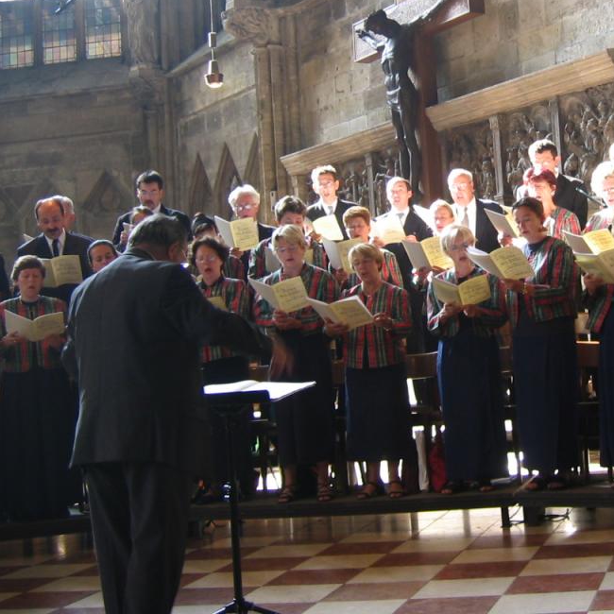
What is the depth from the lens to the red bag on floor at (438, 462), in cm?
748.4
